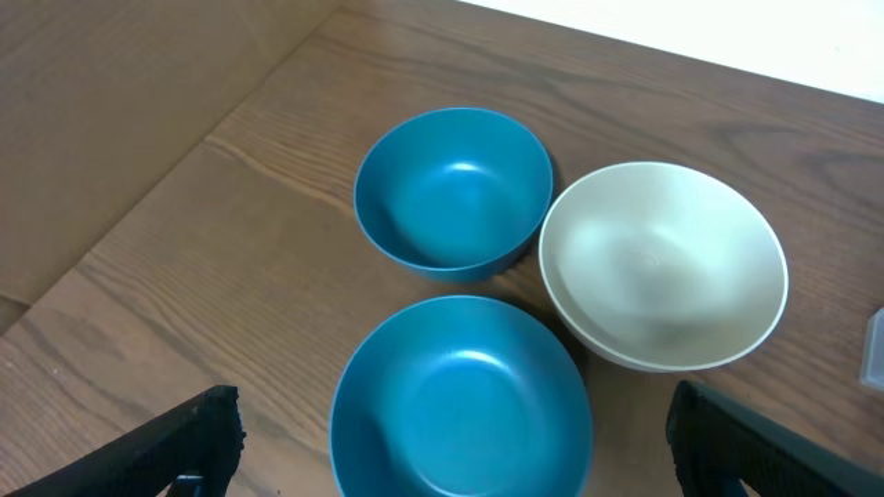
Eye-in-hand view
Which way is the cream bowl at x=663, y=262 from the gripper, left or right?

The answer is right.

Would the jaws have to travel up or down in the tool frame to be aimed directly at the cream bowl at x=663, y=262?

The gripper should go down.

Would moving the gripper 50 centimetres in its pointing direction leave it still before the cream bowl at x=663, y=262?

No

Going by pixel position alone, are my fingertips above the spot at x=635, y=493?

Yes.

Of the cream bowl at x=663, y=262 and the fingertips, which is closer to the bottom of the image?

The fingertips are nearer the bottom of the image than the cream bowl at x=663, y=262.

